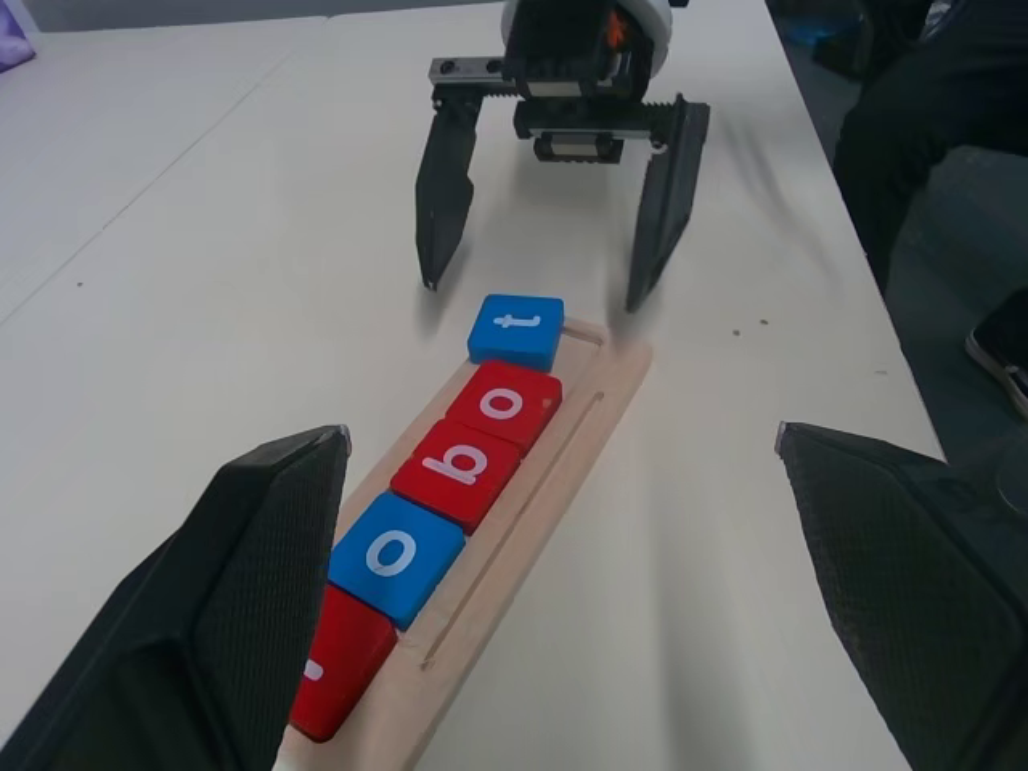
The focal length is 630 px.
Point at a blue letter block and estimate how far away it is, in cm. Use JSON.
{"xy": [397, 550], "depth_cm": 19.0}
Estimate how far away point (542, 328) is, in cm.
24.5
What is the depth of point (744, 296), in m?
0.275
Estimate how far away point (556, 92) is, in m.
0.219
